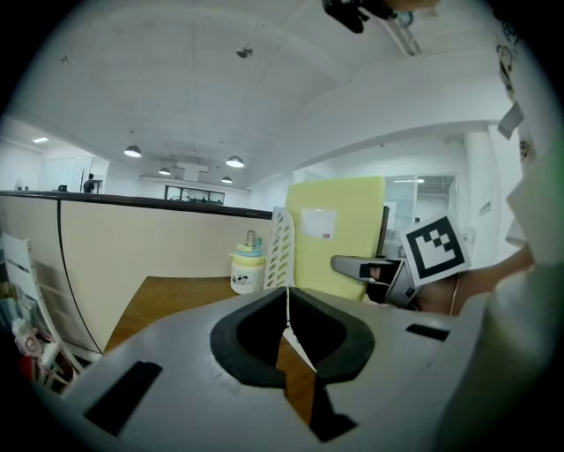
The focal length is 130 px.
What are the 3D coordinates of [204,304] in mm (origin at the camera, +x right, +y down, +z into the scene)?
(-234, 235, 317)

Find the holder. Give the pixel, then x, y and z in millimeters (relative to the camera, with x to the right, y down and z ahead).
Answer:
(279, 252), at (-11, 68, 310)

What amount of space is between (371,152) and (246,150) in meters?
3.969

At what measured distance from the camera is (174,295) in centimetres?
31.2

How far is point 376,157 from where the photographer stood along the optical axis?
299.0cm

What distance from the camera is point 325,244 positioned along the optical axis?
23.5 centimetres

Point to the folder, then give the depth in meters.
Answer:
[339,238], 0.219 meters

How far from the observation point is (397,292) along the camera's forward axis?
0.111 m

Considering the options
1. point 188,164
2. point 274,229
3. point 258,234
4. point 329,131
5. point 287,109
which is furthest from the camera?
point 188,164

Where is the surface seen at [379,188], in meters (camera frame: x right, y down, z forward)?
(0.155, -0.057, 0.186)

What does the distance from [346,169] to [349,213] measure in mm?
4353

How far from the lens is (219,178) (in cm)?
529.1

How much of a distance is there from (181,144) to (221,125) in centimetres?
180.3

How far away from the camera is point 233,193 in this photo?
5.332 metres

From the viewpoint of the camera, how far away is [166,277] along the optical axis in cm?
37.8

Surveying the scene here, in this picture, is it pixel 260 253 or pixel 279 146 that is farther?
pixel 279 146

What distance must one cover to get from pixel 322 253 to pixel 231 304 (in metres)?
0.193

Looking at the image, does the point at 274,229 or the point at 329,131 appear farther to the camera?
the point at 329,131

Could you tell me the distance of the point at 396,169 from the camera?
262.4cm
